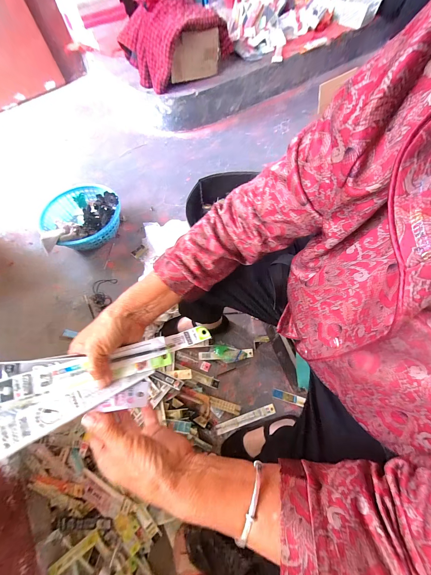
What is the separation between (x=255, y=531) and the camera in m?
0.190

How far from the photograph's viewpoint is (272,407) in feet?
2.162

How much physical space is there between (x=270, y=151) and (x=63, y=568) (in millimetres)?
1744

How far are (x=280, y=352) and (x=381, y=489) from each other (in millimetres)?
442

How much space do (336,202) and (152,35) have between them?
1472 mm

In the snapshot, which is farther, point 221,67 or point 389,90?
point 221,67

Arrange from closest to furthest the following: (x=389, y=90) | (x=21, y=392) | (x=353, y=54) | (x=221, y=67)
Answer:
(x=389, y=90)
(x=21, y=392)
(x=221, y=67)
(x=353, y=54)

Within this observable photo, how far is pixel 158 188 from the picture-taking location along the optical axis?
1.113 m

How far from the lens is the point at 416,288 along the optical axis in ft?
0.436

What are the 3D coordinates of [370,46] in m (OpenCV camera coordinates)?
(1.206, -1.874, 1.739)

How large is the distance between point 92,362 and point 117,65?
1.998 m

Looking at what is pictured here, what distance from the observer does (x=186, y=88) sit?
1.223m

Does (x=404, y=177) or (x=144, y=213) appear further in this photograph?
(x=144, y=213)

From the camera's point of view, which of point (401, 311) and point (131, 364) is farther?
point (131, 364)

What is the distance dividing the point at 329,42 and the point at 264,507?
2504 millimetres

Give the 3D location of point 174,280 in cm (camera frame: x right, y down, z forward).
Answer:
(-5.5, -1.0, 30.2)

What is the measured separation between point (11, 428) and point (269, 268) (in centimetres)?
38.3

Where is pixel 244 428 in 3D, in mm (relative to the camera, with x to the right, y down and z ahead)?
(84, 401, 639)

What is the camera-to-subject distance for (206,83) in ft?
4.145

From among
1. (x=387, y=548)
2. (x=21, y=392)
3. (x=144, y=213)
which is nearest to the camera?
(x=387, y=548)

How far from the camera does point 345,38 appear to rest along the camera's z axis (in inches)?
64.88

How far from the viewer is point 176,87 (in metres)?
1.205

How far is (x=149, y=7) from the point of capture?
42.55 inches
